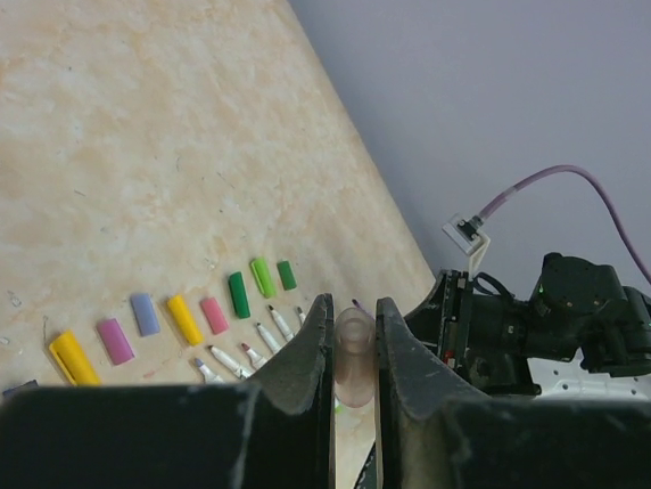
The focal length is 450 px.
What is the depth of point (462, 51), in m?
0.722
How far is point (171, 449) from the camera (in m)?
0.032
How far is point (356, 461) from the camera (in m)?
0.468
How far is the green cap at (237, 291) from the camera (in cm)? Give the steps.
Actual size ≈ 4.0 cm
Endpoints: (233, 274), (244, 317)
Size in the image = √((244 − 233)² + (317 − 274)²) = 44 px
Distance from the camera = focal length × actual size ÷ size in the image = 450 × 4.0 ÷ 44 = 40.9 cm
